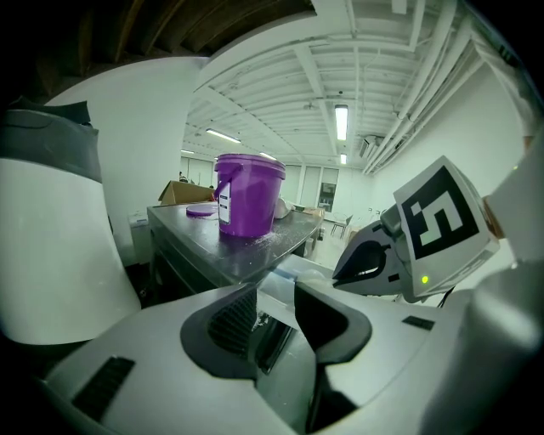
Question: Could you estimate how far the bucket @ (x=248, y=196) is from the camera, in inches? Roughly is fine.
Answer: It's roughly 10 inches from the lens.

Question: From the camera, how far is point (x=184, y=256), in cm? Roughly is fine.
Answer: 20 centimetres from the camera.

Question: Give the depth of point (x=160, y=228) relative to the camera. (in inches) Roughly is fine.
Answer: Around 11 inches.

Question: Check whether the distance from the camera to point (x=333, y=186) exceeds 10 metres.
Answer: no

